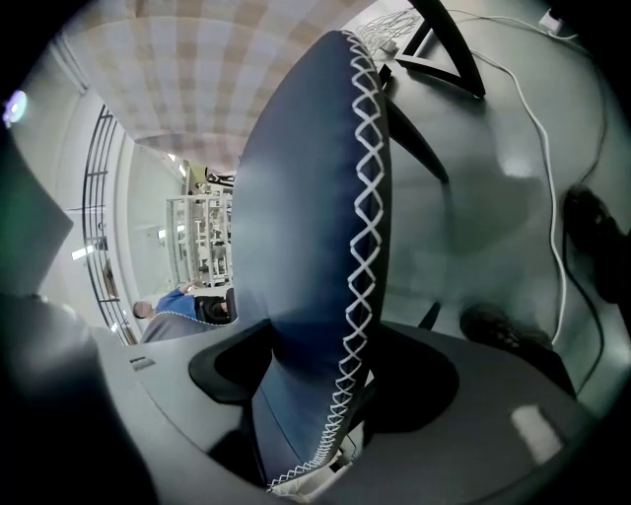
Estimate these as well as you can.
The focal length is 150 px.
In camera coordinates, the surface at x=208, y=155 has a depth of 346 mm.
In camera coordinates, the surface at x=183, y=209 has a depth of 2357 mm.
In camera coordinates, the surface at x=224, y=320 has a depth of 885 mm.
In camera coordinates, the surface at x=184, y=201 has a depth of 2321 mm.
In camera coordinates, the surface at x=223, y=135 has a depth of 317 mm.
